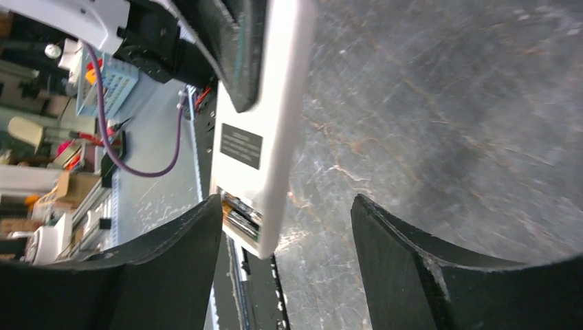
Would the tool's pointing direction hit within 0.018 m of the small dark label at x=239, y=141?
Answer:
no
